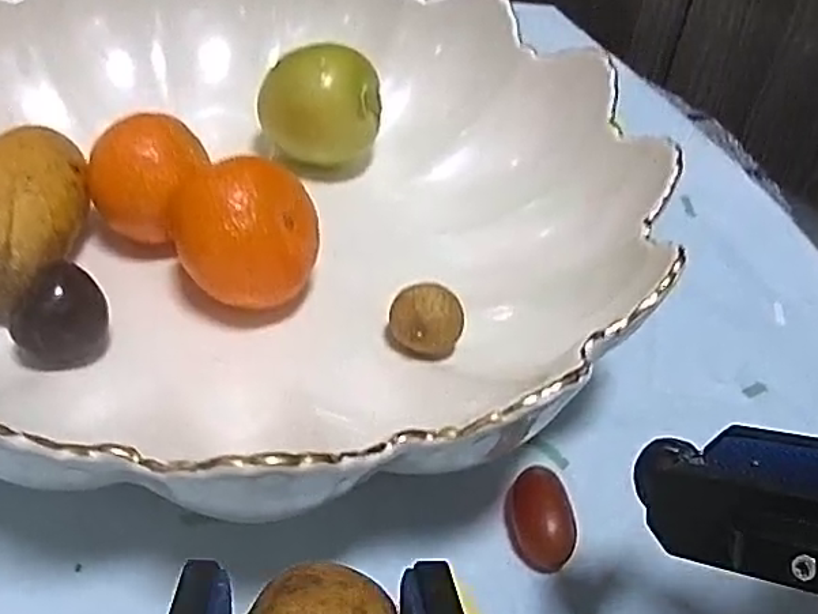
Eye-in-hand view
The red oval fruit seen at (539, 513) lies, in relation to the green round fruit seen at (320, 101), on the right side of it in the image.
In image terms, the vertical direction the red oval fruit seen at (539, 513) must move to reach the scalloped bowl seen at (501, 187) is up.
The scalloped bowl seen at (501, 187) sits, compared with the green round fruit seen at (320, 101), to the right in the photo.
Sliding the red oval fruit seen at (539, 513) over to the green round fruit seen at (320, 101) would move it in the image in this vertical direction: up.
